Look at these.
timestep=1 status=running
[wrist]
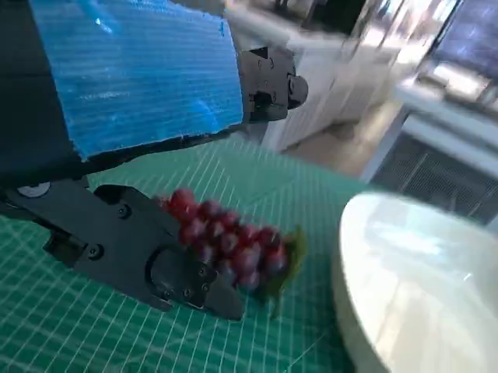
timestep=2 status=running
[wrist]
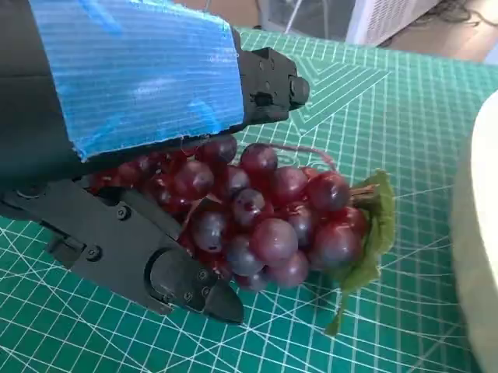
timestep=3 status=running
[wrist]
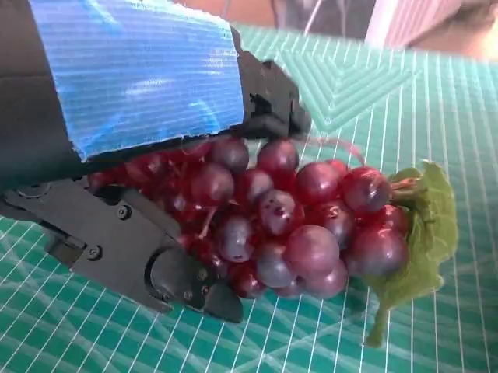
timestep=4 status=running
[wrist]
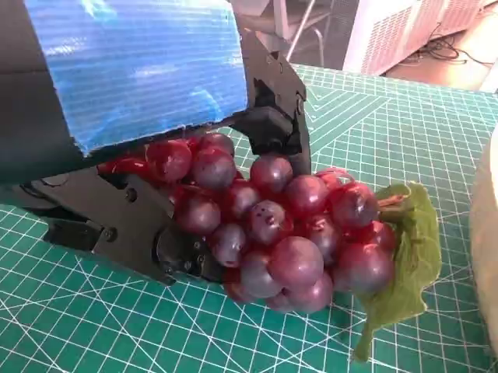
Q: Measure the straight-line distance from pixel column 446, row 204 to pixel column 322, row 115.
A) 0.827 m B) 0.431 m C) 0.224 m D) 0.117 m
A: D)
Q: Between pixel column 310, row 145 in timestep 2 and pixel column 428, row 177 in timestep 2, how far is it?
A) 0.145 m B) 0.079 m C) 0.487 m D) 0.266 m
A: B)
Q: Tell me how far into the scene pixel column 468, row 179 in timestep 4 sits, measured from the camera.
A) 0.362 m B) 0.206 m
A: B)
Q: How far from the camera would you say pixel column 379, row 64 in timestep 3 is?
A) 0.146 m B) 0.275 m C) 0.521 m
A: B)
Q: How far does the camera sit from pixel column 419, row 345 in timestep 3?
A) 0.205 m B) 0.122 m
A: B)
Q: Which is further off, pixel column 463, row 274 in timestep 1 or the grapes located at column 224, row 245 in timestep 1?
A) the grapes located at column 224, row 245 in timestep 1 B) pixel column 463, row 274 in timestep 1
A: B)
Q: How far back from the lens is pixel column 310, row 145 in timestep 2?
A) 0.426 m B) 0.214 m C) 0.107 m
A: B)
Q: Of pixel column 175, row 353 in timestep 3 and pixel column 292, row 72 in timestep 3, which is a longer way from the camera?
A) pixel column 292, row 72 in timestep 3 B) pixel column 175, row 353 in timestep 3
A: A)
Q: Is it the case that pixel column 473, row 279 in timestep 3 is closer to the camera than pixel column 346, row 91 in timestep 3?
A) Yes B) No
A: A)
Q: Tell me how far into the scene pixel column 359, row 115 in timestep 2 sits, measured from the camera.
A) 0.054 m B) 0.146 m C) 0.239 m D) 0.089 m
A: C)
